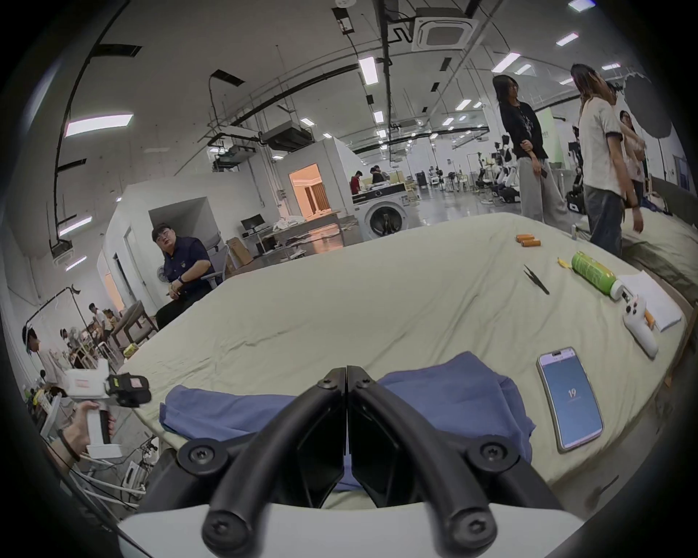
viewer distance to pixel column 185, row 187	13 feet.
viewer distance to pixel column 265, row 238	19 feet.
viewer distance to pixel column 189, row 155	17 feet.
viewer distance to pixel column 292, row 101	18 feet.
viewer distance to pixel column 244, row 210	20 feet.
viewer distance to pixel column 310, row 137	19 feet.
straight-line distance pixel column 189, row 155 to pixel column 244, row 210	12 feet.
